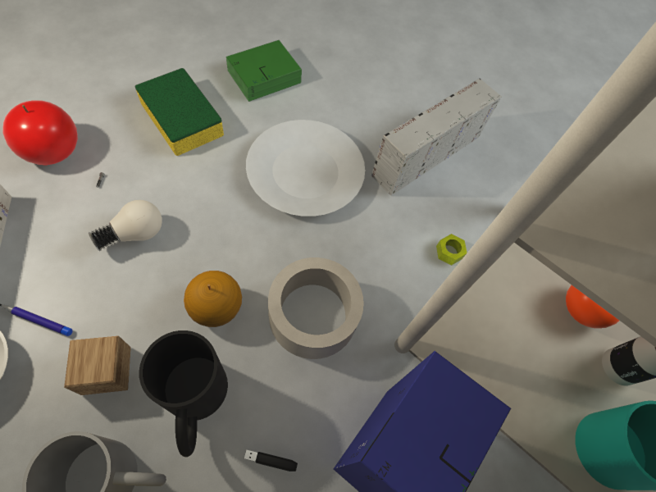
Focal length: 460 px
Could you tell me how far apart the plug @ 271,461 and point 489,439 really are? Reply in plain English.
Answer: It comes to 22.5 centimetres.
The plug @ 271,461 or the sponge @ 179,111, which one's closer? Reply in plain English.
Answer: The plug is nearer the lens.
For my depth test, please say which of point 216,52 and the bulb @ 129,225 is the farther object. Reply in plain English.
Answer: Looks like point 216,52.
